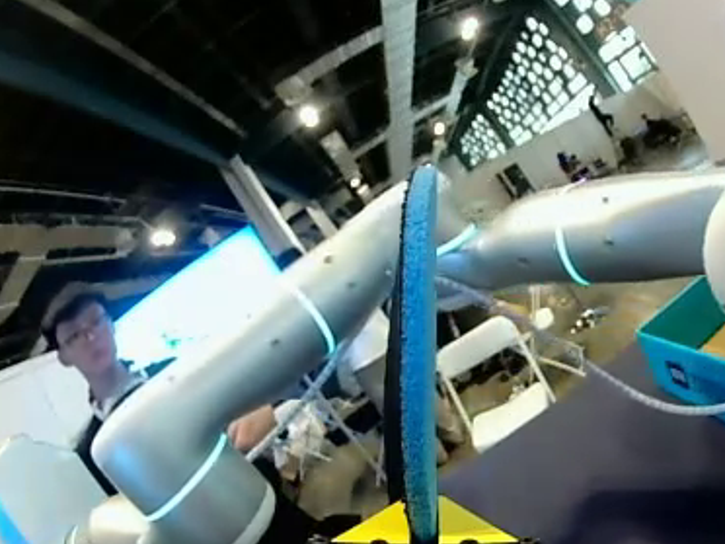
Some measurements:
[request] Please verify whether the lens is less than 7.9 feet from the point at (117, 234).
[A] Yes
[B] No
[reply] B
[request] Please verify whether the lens is less than 14 feet from the point at (252, 268).
[A] Yes
[B] No
[reply] A
[request] Please verify whether the lens is less than 0.89 feet from the point at (667, 463).
[A] Yes
[B] No
[reply] B
[request] Please verify whether the lens is less than 5 feet from the point at (605, 398).
[A] Yes
[B] No
[reply] A
[request] Please verify whether the lens is less than 17 feet from the point at (318, 453).
[A] Yes
[B] No
[reply] A
